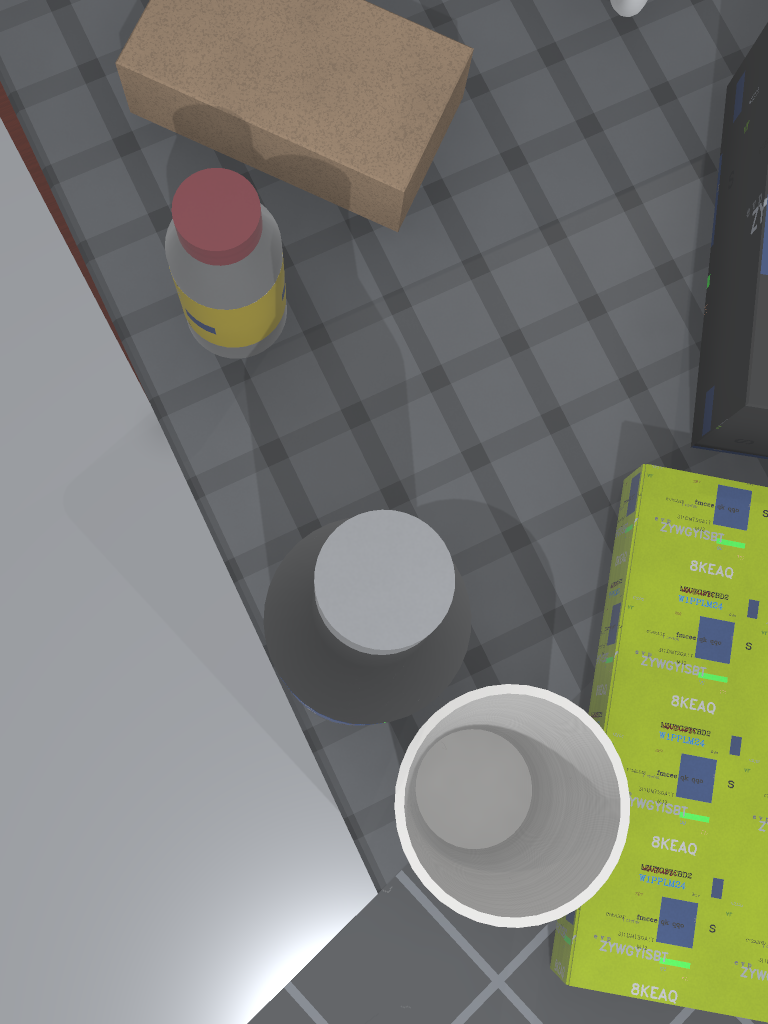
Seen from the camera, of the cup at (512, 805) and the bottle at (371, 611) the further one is the cup.
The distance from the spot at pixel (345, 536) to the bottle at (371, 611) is 1.7 centimeters.
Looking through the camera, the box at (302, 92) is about 48.0 centimeters away.
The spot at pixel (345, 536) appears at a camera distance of 25.6 centimeters.
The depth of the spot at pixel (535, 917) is 37.0 centimeters.
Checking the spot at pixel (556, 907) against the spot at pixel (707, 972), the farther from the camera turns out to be the spot at pixel (707, 972).
